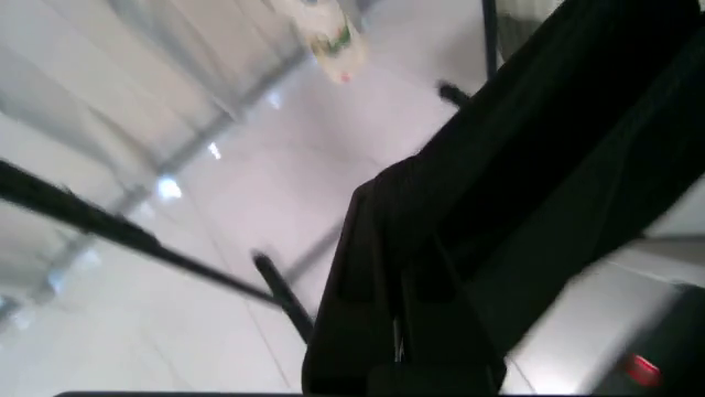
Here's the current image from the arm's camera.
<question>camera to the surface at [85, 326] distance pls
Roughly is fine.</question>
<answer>Maybe 110 cm.</answer>
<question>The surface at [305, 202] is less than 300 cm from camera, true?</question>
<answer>Yes</answer>
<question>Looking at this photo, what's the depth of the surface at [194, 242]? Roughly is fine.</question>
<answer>The camera is 113 cm from the surface at [194, 242].</answer>
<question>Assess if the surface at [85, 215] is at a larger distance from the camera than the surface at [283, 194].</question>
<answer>No</answer>
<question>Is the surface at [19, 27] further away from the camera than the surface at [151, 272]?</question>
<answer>No</answer>
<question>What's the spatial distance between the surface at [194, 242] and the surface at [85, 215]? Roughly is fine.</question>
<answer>Roughly 71 cm.</answer>
